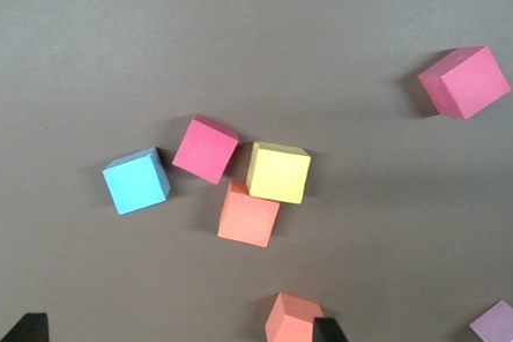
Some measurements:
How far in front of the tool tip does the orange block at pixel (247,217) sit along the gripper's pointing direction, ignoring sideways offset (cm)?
38.1
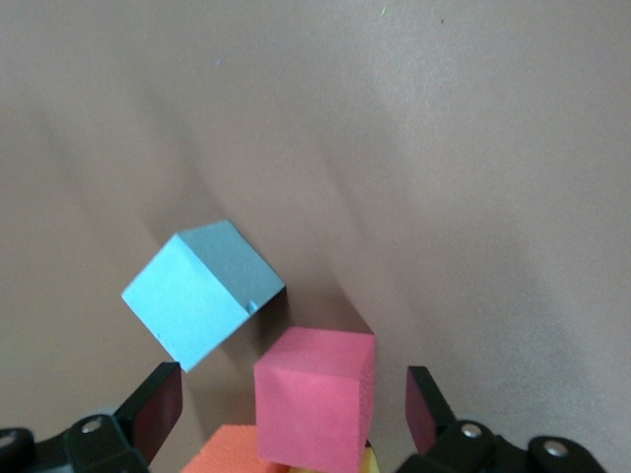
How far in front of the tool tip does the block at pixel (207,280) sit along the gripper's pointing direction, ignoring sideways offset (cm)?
5.1
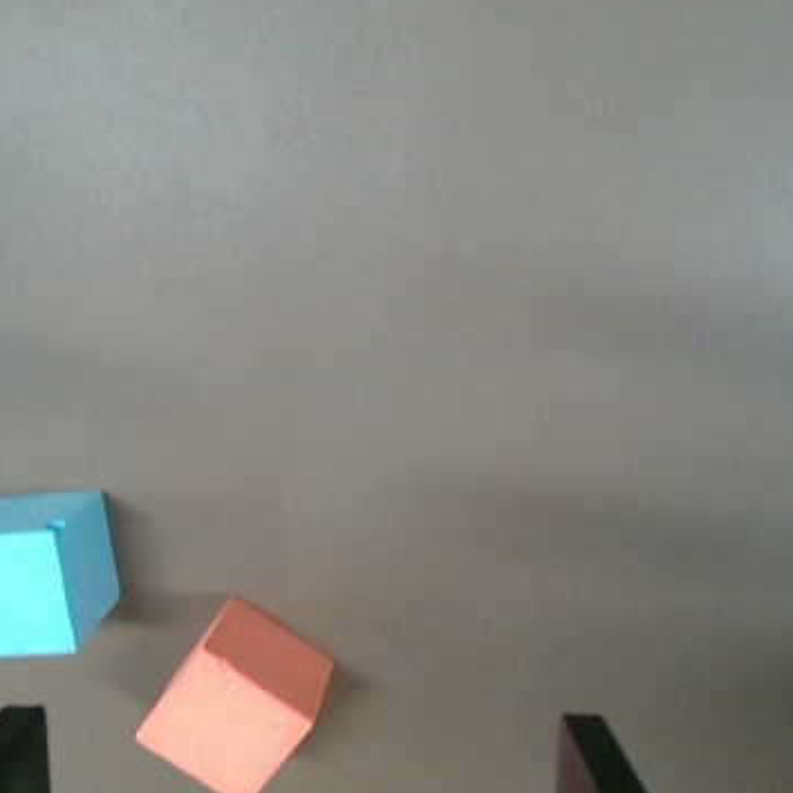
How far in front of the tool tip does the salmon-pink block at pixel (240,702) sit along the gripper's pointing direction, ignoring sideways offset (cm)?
22.0
